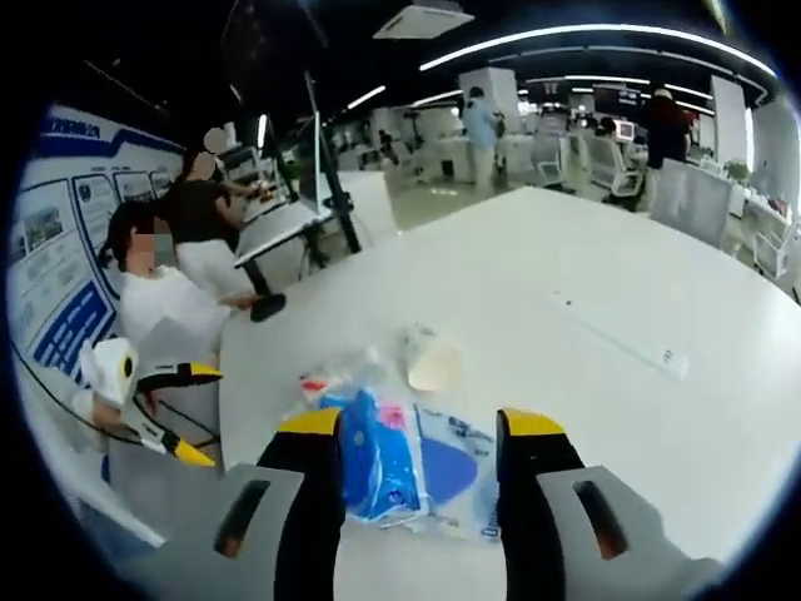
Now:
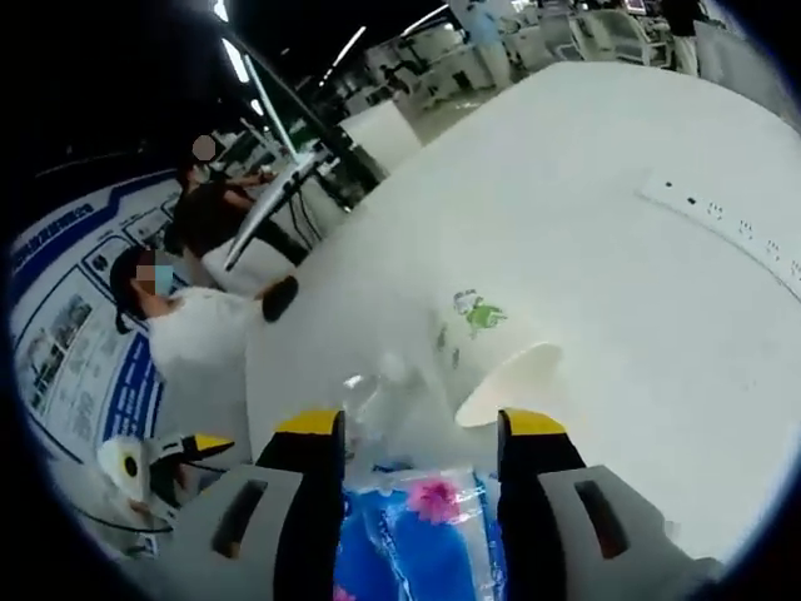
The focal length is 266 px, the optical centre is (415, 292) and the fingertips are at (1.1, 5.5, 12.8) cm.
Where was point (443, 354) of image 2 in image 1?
[406, 346]
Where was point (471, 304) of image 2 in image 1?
[423, 329]
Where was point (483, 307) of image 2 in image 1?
[426, 331]
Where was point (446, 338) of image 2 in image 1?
[409, 340]
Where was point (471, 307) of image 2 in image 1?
[421, 330]
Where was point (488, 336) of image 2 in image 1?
[429, 341]
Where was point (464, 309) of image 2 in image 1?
[419, 329]
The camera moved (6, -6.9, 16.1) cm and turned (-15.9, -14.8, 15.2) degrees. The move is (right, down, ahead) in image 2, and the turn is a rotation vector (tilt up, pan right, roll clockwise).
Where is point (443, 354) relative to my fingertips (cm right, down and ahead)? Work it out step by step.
Same point in image 1: (406, 346)
Lens distortion: small
With the camera's turn undone = (406, 346) rotated by (15.9, 14.8, -15.2) degrees = (480, 264)
Shift in y = 264 - 354 = -90 px
Pixels from centre = 264 - 292 = -28 px
Depth = (focal length * move down - pixels from centre * move ahead) / shift = (266 * (-6.9) - (-28) * 16.1) / (-90) = (-1835.4 - (-450.8)) / (-90) = -1384.6 / (-90) = 15.4 cm
Right of the camera = (x - centre x) * depth / focal length = (443 - 415) * 15.4 / 266 = 1.6 cm
Down from the camera = (y - centre y) * depth / focal length = (354 - 292) * 15.4 / 266 = 3.6 cm
Offset = (right, down, depth) - fingertips = (1.6, 3.6, 15.4) - (1.1, 5.5, 12.8) = (0.5, -1.9, 2.6) cm
Would the fingertips close on that exact spot? no
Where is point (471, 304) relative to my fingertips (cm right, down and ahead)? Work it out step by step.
Same point in image 1: (423, 329)
Lens distortion: small
With the camera's turn undone = (423, 329) rotated by (15.9, 14.8, -15.2) degrees = (494, 242)
Shift in y = 242 - 304 = -62 px
Pixels from centre = 242 - 292 = -50 px
Depth = (focal length * move down - pixels from centre * move ahead) / shift = (266 * (-6.9) - (-50) * 16.1) / (-62) = (-1835.4 - (-805)) / (-62) = -1030.4 / (-62) = 16.6 cm
Right of the camera = (x - centre x) * depth / focal length = (471 - 415) * 16.6 / 266 = 3.5 cm
Down from the camera = (y - centre y) * depth / focal length = (304 - 292) * 16.6 / 266 = 0.7 cm
Offset = (right, down, depth) - fingertips = (3.5, 0.7, 16.6) - (1.1, 5.5, 12.8) = (2.4, -4.8, 3.8) cm
Would the fingertips close on that exact spot? no
